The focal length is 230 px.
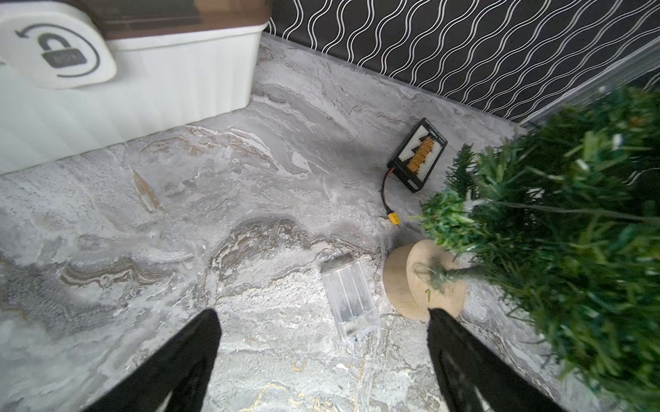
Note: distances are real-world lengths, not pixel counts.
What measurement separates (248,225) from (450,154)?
0.422 m

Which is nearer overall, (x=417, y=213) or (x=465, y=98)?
(x=417, y=213)

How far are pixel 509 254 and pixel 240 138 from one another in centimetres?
31.6

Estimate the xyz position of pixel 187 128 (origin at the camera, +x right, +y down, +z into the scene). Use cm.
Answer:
(-17.6, -7.9, 29.5)

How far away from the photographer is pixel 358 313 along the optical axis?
0.274 meters

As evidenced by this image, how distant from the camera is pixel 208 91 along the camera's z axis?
25.8 cm

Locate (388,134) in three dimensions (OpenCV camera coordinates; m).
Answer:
(0.119, -0.106, 0.432)

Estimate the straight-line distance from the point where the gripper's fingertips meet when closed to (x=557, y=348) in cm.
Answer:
14.0

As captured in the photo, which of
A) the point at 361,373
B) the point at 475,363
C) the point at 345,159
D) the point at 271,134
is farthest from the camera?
the point at 345,159

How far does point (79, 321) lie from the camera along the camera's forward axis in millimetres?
200

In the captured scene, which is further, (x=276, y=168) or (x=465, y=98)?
(x=465, y=98)

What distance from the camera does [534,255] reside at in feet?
0.550

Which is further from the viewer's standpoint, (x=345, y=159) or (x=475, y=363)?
(x=345, y=159)

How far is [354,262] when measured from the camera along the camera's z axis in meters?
0.297

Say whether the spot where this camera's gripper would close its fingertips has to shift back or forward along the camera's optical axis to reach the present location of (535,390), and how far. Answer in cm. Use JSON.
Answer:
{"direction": "back", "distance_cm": 3.8}

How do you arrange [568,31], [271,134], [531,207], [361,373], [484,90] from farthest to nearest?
1. [484,90]
2. [568,31]
3. [271,134]
4. [361,373]
5. [531,207]

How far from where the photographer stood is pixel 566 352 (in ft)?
0.419

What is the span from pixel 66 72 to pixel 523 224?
0.340 meters

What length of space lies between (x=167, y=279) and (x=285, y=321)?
0.129 metres

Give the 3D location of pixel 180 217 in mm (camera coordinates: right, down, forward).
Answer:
(-161, 24, 257)

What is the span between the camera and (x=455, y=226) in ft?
0.553

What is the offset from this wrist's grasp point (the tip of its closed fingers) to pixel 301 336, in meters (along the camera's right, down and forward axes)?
(-0.026, 0.099, 0.165)

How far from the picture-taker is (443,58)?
0.501 meters

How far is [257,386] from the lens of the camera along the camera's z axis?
0.753ft

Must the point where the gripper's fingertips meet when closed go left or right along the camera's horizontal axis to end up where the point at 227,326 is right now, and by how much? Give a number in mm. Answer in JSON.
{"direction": "left", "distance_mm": 101}

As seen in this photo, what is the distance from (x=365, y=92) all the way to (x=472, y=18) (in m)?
0.237

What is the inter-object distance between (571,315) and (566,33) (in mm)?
614
